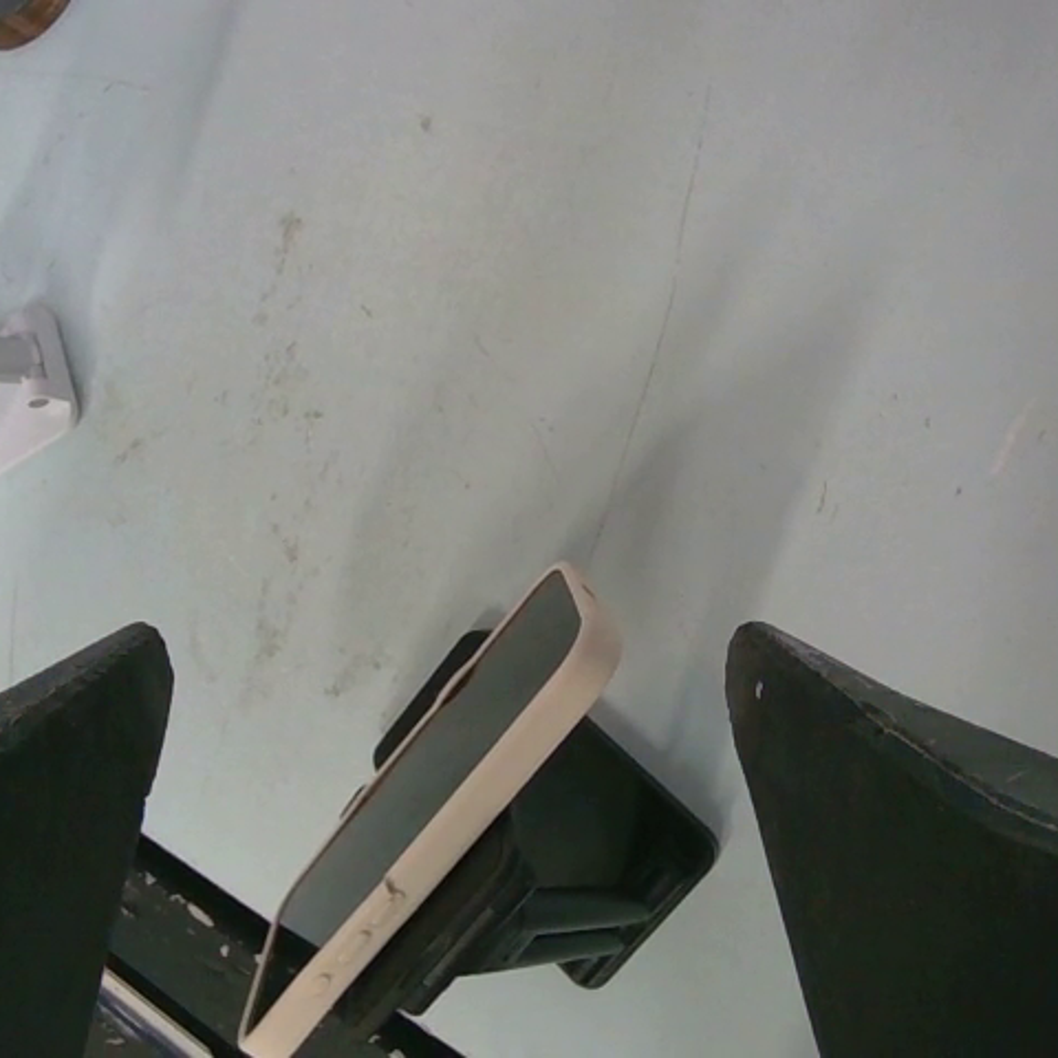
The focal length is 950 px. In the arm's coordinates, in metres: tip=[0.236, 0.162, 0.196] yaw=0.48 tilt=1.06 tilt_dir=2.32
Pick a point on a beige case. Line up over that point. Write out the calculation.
Beige case: at (499, 776)
Spot straight below the gripper: (596, 640)
Offset right in the picture ~ -0.023 m
Offset up in the picture ~ -0.032 m
Picture right, in the arm's axes = (cos(yaw), sin(yaw)) = (cos(0.48), sin(0.48)) = (0.887, 0.462)
Picture up, in the arm's axes = (-sin(yaw), cos(yaw)) = (-0.462, 0.887)
Move = offset right * picture right + offset up * picture up = -0.023 * (0.887, 0.462) + (-0.032) * (-0.462, 0.887) = (-0.006, -0.039) m
New position = tip + move = (0.236, 0.162) + (-0.006, -0.039) = (0.230, 0.123) m
Length of the move = sqrt((-0.006)**2 + (-0.039)**2) = 0.039 m
Lined up before moving (within 0.02 m)? 0.039 >= 0.02, so no
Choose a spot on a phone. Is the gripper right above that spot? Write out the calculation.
Phone: at (519, 695)
Spot straight below the gripper: (596, 640)
Offset right in the picture ~ -0.021 m
Offset up in the picture ~ -0.013 m
Picture right, in the arm's axes = (cos(yaw), sin(yaw)) = (cos(0.48), sin(0.48)) = (0.887, 0.462)
Picture up, in the arm's axes = (-sin(yaw), cos(yaw)) = (-0.462, 0.887)
Move = offset right * picture right + offset up * picture up = -0.021 * (0.887, 0.462) + (-0.013) * (-0.462, 0.887) = (-0.013, -0.021) m
New position = tip + move = (0.236, 0.162) + (-0.013, -0.021) = (0.223, 0.141) m
Length of the move = sqrt((-0.013)**2 + (-0.021)**2) = 0.025 m
Lined up (within 0.02 m)? 0.025 >= 0.02, so no
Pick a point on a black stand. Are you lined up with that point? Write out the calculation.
Black stand: at (565, 887)
Spot straight below the gripper: (596, 640)
Offset right in the picture ~ -0.025 m
Offset up in the picture ~ -0.068 m
Picture right, in the arm's axes = (cos(yaw), sin(yaw)) = (cos(0.48), sin(0.48)) = (0.887, 0.462)
Picture up, in the arm's axes = (-sin(yaw), cos(yaw)) = (-0.462, 0.887)
Move = offset right * picture right + offset up * picture up = -0.025 * (0.887, 0.462) + (-0.068) * (-0.462, 0.887) = (0.009, -0.072) m
New position = tip + move = (0.236, 0.162) + (0.009, -0.072) = (0.245, 0.090) m
Length of the move = sqrt(0.009**2 + (-0.072)**2) = 0.073 m
Lined up (within 0.02 m)? 0.073 >= 0.02, so no
